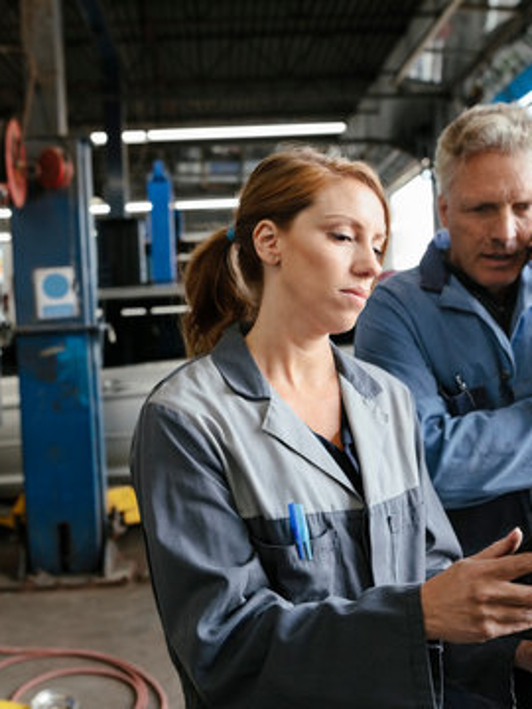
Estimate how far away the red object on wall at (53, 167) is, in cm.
395.1
